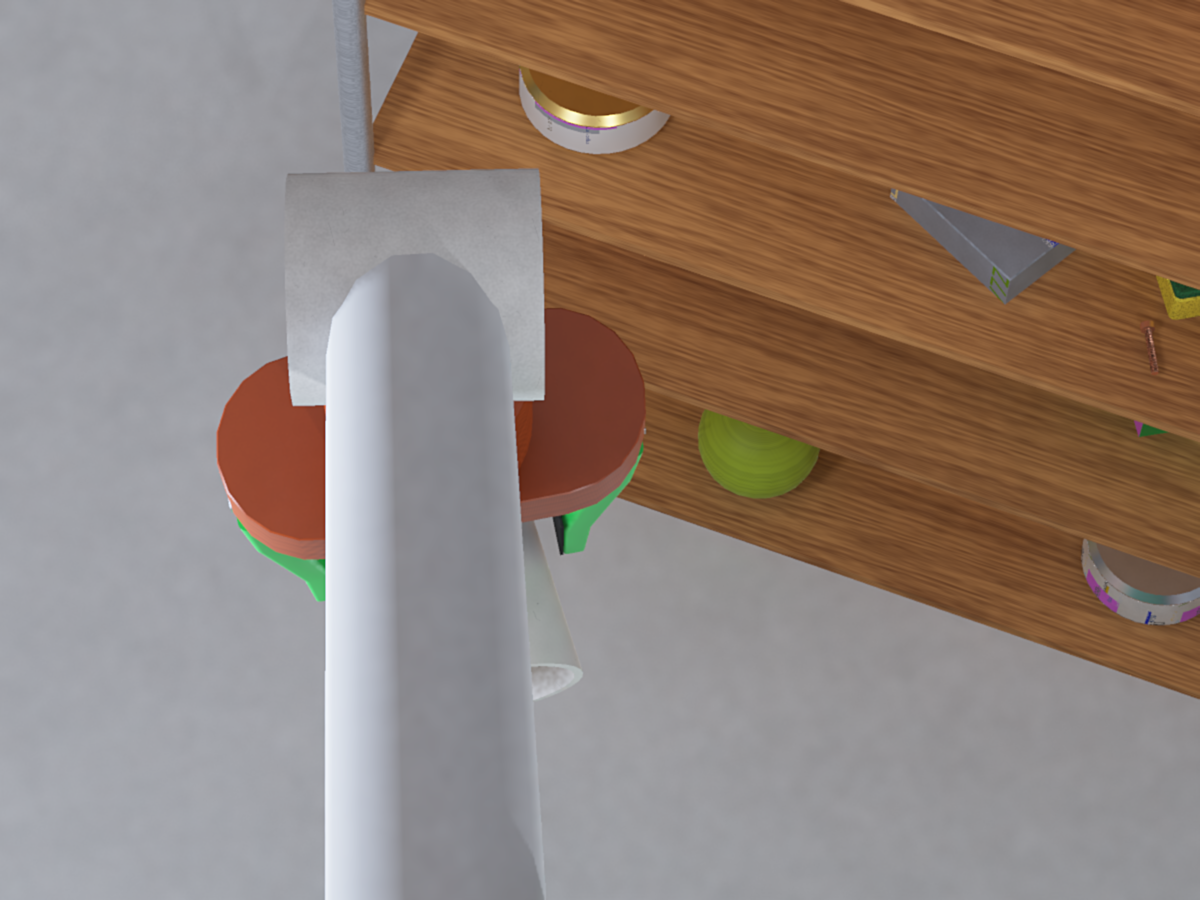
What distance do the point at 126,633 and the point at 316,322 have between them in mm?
1284

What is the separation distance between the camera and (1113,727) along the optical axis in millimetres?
2253

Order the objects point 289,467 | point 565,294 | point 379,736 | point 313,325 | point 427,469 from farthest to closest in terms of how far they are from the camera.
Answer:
point 565,294
point 289,467
point 313,325
point 427,469
point 379,736

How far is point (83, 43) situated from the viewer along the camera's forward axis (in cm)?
246.9

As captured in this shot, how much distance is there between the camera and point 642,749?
2.240 m

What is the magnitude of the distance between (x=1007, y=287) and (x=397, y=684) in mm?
1208

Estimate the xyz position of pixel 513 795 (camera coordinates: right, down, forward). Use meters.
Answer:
(-0.019, 0.075, 0.847)

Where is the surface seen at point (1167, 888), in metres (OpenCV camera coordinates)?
(0.320, 0.248, 2.205)

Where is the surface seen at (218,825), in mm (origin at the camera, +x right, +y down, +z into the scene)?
(-216, 213, 2213)

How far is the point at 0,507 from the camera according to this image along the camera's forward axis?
230.8 cm

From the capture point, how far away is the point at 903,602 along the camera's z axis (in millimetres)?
2289

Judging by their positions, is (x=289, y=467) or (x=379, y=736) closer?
(x=379, y=736)

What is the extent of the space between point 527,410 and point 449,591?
0.778ft

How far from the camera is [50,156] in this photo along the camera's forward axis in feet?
7.964

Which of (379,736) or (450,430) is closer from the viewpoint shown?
(379,736)

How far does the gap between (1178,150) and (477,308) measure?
3.267 feet

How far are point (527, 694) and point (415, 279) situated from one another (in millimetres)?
151

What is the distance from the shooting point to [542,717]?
224.9 cm

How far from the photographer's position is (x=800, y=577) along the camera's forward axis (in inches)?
90.38

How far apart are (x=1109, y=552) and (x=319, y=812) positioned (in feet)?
1.572

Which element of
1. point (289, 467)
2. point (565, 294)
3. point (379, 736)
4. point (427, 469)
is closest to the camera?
point (379, 736)

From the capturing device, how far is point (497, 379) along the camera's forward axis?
0.981m
